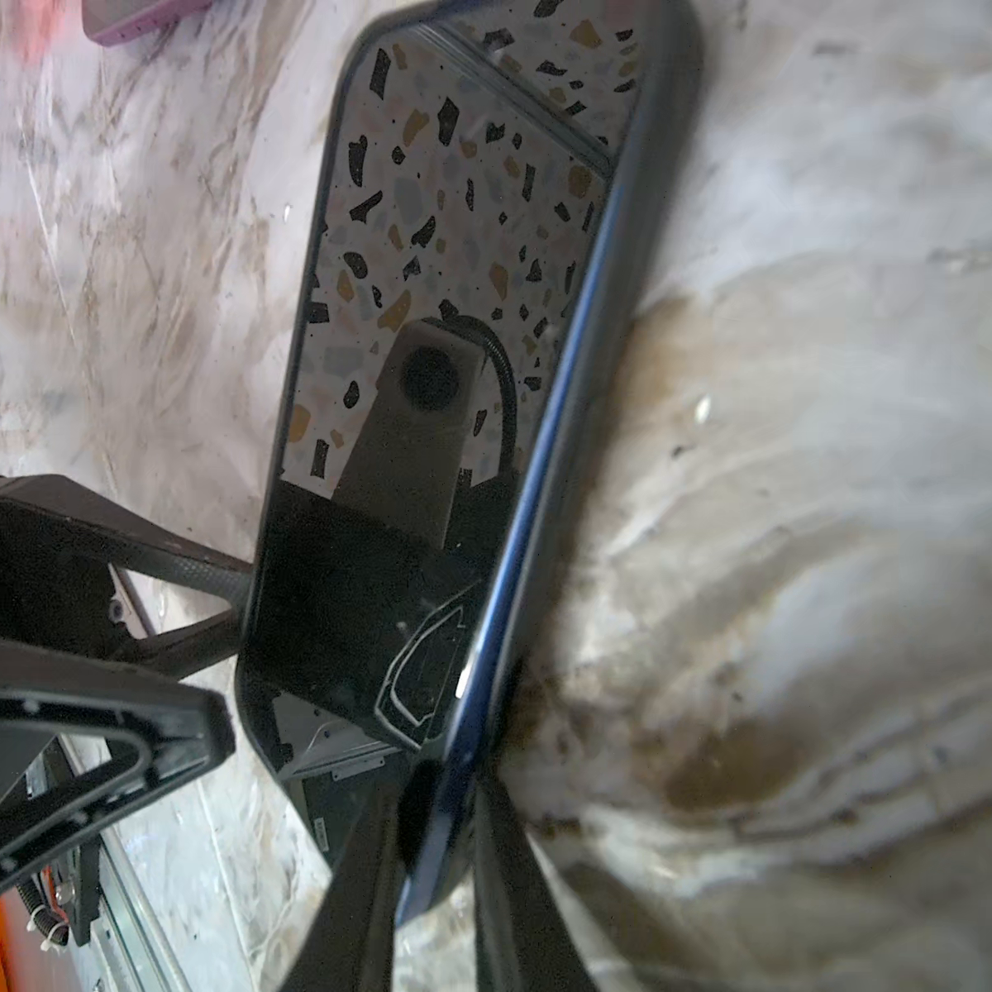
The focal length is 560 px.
**Question:** Test item: indicate whether the phone near x=512, y=115 is located left or right of the gripper.
**Answer:** right

**Question:** If I want the jaws centered on the phone near x=512, y=115 vertically in the wrist view, how far up or down do I go? (Unit: inches) No need to be exact.
**Answer:** 4 in up

**Question:** 0.9 in forward along the gripper axis — would that still leave it short of the phone near x=512, y=115? Answer yes or no.
**Answer:** yes

